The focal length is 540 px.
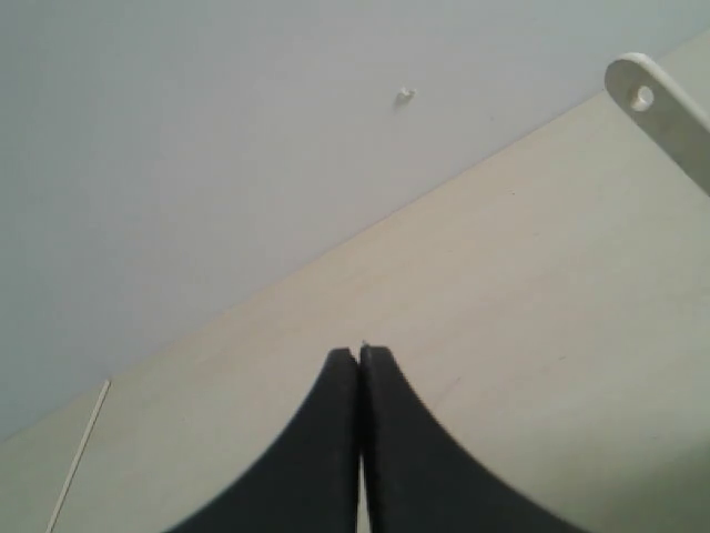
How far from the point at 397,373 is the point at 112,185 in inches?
24.17

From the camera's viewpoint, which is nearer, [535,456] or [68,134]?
[535,456]

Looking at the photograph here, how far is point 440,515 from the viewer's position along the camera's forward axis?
60mm

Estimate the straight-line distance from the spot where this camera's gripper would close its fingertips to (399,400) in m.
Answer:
0.03

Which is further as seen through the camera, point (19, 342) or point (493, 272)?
point (19, 342)

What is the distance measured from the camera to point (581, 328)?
0.40 meters

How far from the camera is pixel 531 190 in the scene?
0.60 metres

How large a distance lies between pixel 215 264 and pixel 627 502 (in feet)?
1.77

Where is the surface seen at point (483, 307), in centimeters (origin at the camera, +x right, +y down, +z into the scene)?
(11.2, 5.6, 47.1)

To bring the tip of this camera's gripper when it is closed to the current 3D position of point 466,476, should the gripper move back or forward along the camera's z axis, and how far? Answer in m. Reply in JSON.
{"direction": "back", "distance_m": 0.050}

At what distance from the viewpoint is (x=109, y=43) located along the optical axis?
22.57 inches

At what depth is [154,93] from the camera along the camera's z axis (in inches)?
23.73

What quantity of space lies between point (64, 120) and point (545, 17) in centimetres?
55.8

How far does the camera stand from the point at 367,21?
24.21 inches

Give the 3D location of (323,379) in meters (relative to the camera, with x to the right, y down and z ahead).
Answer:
(-0.005, 0.025, 0.100)

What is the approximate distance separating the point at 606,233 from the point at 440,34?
0.31 meters

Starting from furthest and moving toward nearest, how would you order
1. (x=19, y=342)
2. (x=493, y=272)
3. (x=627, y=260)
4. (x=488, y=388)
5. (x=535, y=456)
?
(x=19, y=342), (x=493, y=272), (x=627, y=260), (x=488, y=388), (x=535, y=456)

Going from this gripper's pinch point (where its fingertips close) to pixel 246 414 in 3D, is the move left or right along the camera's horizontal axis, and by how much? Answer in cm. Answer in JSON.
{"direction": "left", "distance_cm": 10.1}

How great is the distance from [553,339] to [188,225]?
17.83 inches

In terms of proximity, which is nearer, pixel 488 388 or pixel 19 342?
pixel 488 388

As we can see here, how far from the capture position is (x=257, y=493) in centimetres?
6.7

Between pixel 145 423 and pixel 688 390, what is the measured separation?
0.51 m

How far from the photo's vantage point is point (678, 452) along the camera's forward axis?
0.954ft

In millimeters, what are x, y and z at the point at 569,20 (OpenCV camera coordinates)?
(259, -264, 659)

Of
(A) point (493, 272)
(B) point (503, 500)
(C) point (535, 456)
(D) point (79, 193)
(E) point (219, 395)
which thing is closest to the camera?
(B) point (503, 500)

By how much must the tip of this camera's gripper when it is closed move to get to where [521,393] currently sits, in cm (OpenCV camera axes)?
(11.3, 7.1, 25.4)

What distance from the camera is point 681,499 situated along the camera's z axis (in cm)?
27.1
